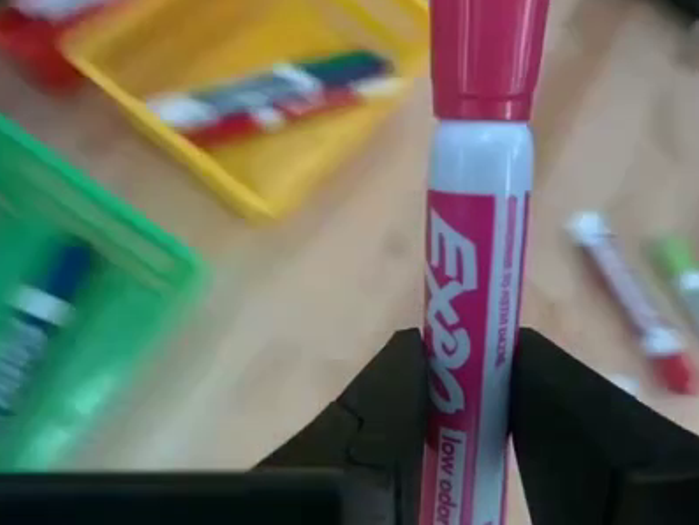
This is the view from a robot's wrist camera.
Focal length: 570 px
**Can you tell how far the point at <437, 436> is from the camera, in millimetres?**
92 millimetres

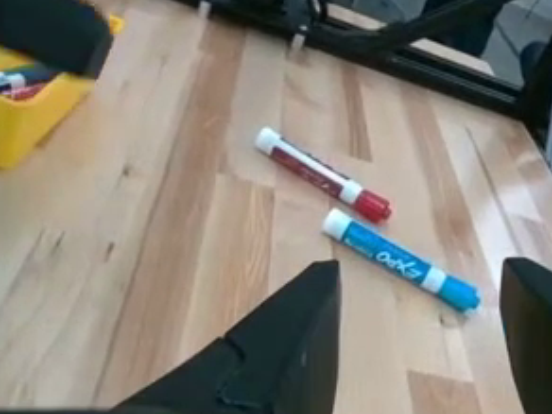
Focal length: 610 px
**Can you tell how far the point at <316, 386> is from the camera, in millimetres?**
82 millimetres

